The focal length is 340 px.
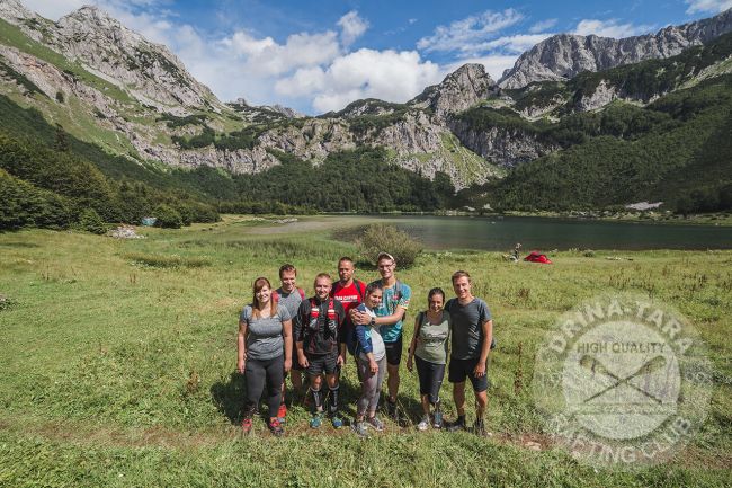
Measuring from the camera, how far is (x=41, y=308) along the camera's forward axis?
46.4 feet

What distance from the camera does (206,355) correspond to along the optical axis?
10.2m

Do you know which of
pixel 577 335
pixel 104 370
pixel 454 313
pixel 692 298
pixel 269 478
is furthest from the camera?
pixel 692 298

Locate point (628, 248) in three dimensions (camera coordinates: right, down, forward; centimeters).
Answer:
(4507, 77, 5775)

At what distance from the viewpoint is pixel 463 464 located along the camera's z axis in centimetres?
553

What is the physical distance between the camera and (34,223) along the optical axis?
41.8m

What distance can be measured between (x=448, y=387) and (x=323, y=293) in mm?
4646

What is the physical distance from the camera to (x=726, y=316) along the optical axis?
14.1 metres

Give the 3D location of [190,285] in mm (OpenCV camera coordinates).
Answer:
(-10638, 2531, 20469)

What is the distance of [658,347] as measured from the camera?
33.1 feet

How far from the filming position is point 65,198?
2053 inches

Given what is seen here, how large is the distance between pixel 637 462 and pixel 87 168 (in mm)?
102238

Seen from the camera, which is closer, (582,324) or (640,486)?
(640,486)

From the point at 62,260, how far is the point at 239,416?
2818cm

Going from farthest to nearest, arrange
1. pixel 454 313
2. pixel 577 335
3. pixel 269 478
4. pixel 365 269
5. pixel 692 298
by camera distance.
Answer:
1. pixel 365 269
2. pixel 692 298
3. pixel 577 335
4. pixel 454 313
5. pixel 269 478

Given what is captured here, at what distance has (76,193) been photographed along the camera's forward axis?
217ft

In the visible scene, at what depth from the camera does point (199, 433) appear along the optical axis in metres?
6.70

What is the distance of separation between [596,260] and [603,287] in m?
18.1

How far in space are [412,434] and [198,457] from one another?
3.77 metres

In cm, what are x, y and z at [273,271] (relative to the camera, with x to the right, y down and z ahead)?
(-786, 229, 2852)

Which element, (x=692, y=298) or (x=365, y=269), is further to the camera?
(x=365, y=269)

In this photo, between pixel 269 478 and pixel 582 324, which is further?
pixel 582 324

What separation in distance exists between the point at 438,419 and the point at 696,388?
21.9 feet
